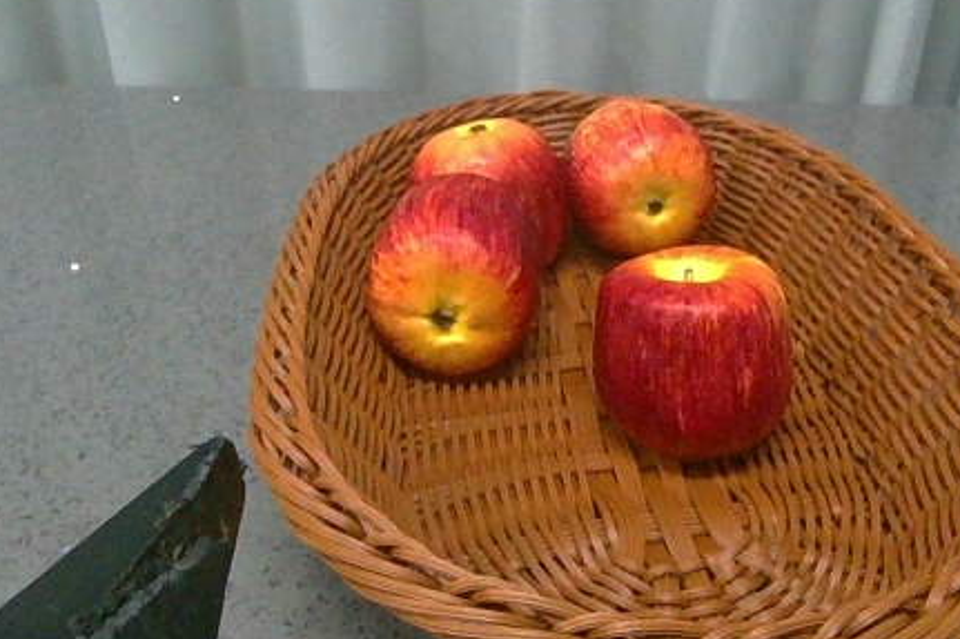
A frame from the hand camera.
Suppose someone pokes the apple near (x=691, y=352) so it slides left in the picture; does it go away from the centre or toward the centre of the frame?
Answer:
Toward the centre
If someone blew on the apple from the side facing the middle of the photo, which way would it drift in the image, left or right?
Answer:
Right
